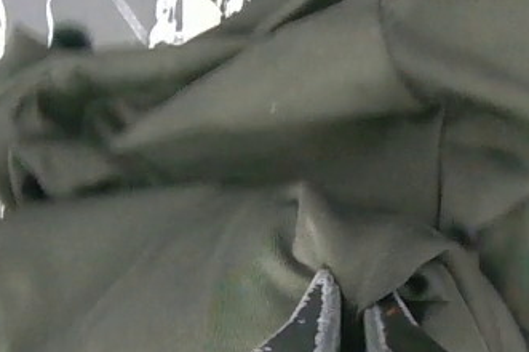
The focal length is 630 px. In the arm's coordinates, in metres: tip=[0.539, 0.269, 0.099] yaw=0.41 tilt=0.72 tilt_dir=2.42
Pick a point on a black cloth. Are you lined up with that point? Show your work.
Black cloth: pixel (323, 135)
Spot straight below the gripper: (436, 209)
Error right in the image ≈ -0.031 m
Error up in the image ≈ 0.029 m
Image right, in the arm's axes = (cos(yaw), sin(yaw)) = (cos(0.41), sin(0.41)) = (0.917, 0.399)
Image up, in the arm's axes = (-sin(yaw), cos(yaw)) = (-0.399, 0.917)
Move = error right * image right + error up * image up = -0.031 * (0.917, 0.399) + 0.029 * (-0.399, 0.917) = (-0.040, 0.014) m
Goal = tip + move = (0.539, 0.269) + (-0.040, 0.014) = (0.499, 0.283) m
Distance to move = sqrt((-0.040)^2 + 0.014^2) = 0.042 m
Lined up (within 0.02 m)? 0.042 >= 0.02, so no
